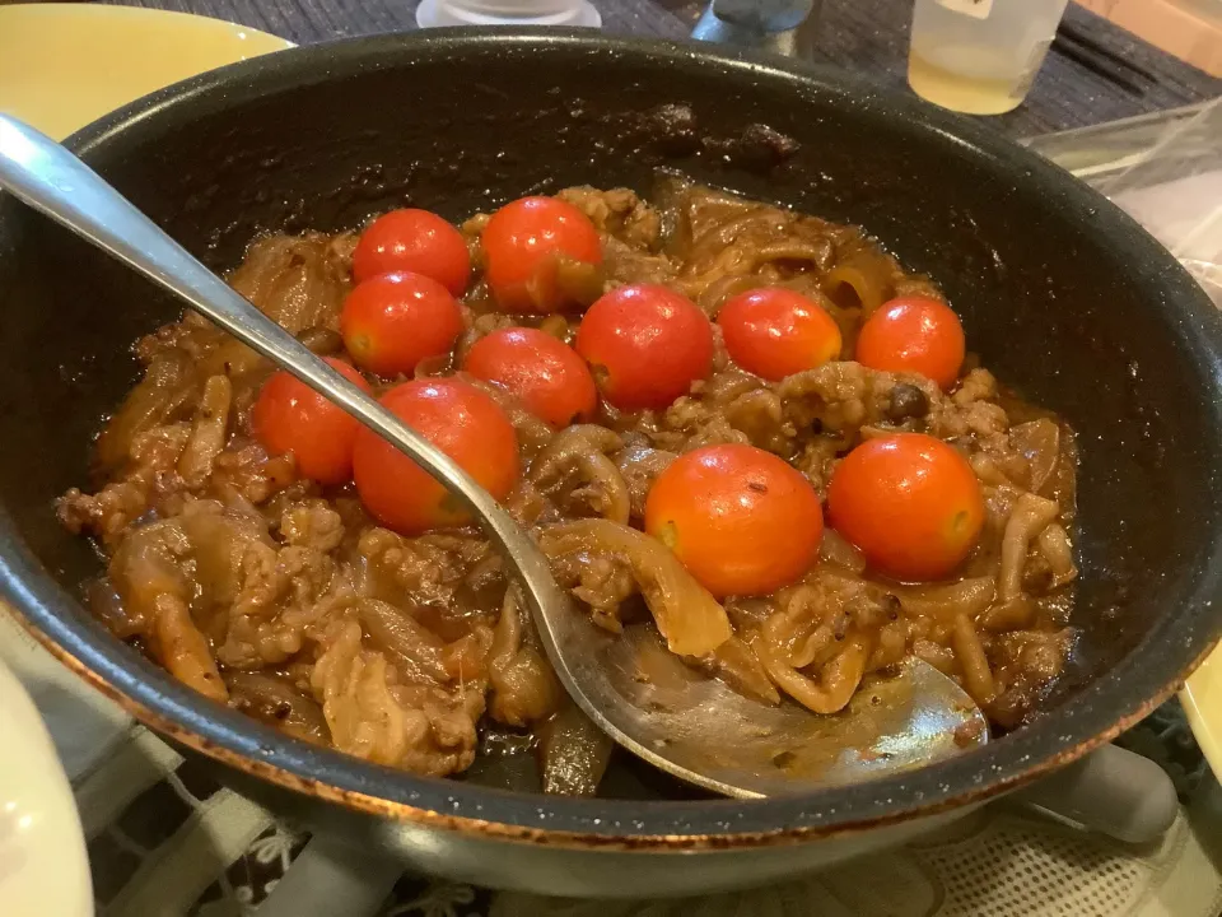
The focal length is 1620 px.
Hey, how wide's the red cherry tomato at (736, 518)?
around 2.6cm
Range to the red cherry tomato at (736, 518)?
around 28.1cm
